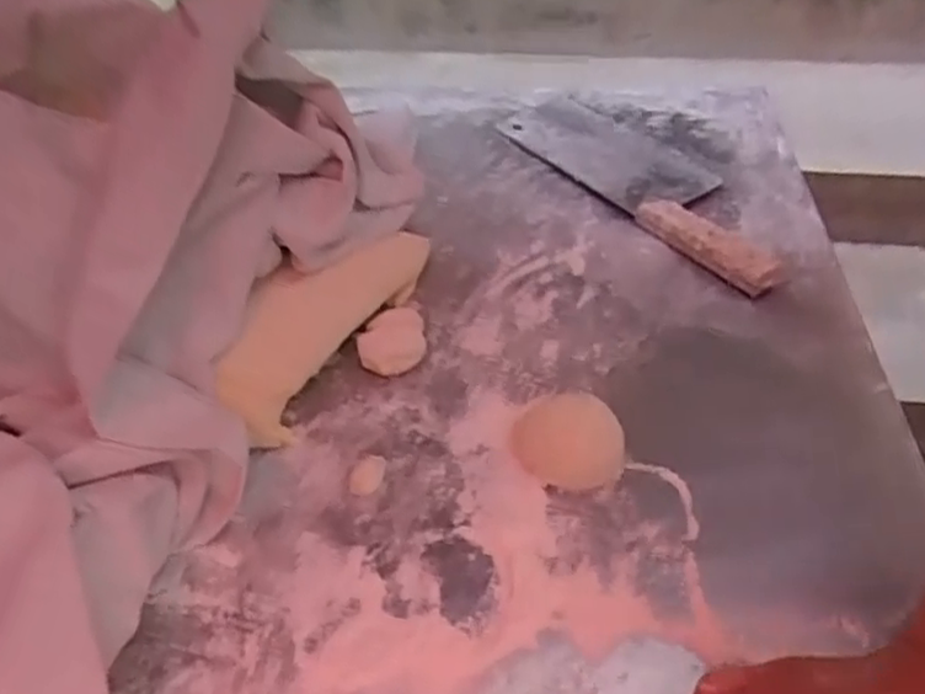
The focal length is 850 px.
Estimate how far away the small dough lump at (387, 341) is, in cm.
59.1
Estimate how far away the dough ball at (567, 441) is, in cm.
52.4
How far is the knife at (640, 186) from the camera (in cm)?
69.7
